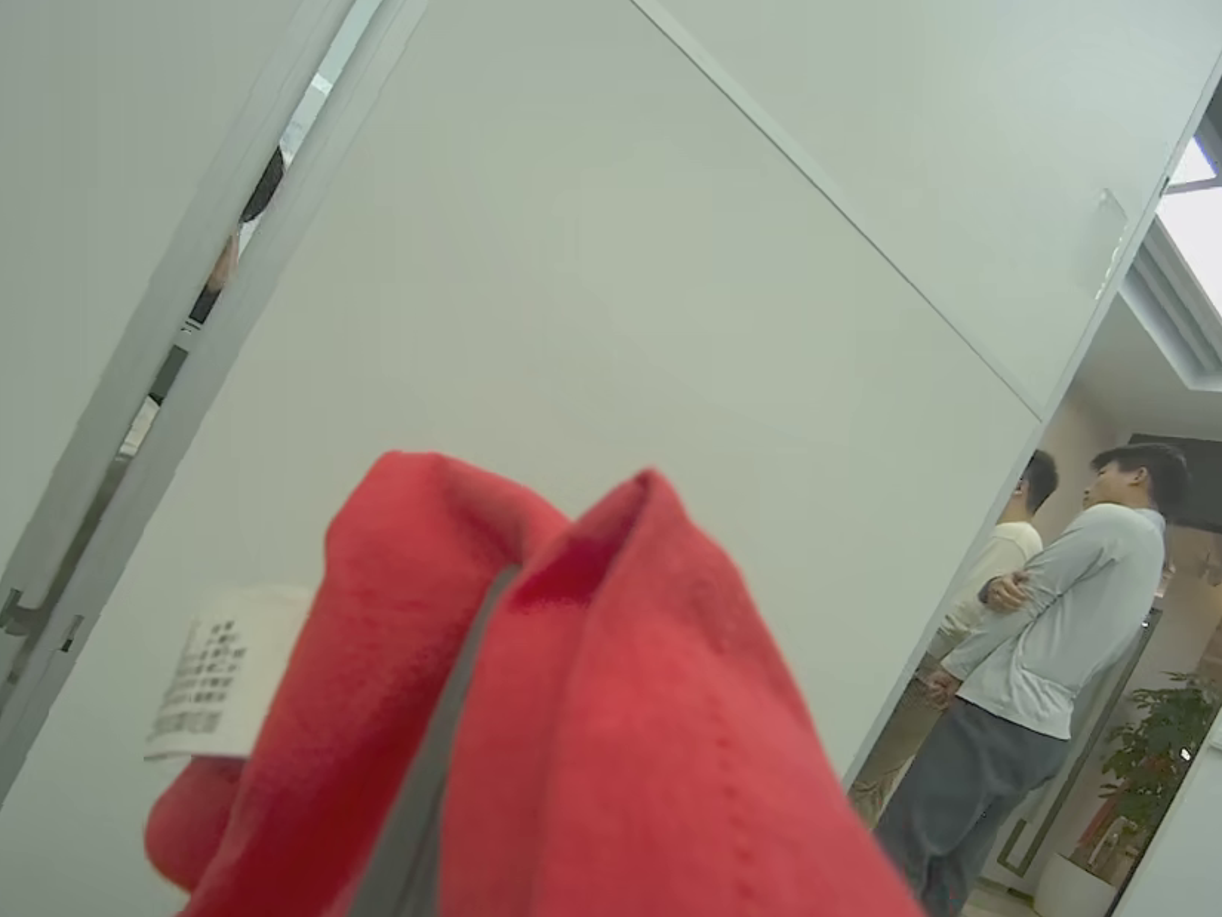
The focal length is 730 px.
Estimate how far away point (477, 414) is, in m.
0.736
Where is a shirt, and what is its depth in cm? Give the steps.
Location: (1027, 659)
Edges: (995, 715), (1129, 509)
Apparent size = sqrt((1129 - 995)^2 + (715 - 509)^2) = 246 px
Real size: about 59.6 cm
Distance from the camera = focal length * real size / apparent size = 730 * 59.6 / 246 = 176.9 cm
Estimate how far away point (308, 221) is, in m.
0.636
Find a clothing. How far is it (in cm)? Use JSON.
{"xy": [987, 759], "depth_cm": 177.8}
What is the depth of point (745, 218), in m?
0.812
